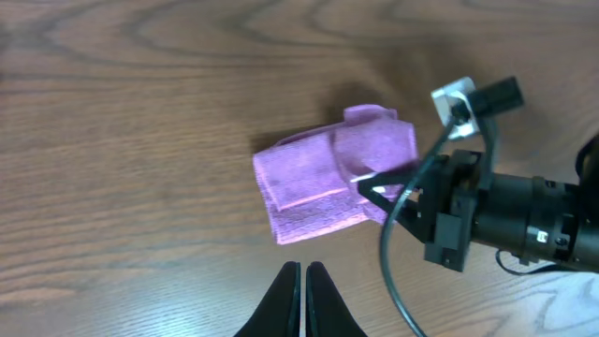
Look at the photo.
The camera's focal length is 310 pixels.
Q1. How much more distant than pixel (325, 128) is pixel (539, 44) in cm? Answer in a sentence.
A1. Pixel (539, 44) is farther by 10.4 cm.

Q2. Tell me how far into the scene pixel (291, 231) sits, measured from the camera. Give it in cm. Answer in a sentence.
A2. Pixel (291, 231) sits about 31.4 cm away.

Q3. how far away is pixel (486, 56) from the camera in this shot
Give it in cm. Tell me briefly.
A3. 43.2 cm or so.

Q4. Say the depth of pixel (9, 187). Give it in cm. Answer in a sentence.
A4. The depth is 28.1 cm.

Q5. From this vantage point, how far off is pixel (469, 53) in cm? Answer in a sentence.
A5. It's 42.6 cm away.

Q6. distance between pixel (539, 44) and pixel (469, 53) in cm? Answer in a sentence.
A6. I'd say 13.5 cm.

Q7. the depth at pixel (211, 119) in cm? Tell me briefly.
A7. 33.1 cm, roughly.

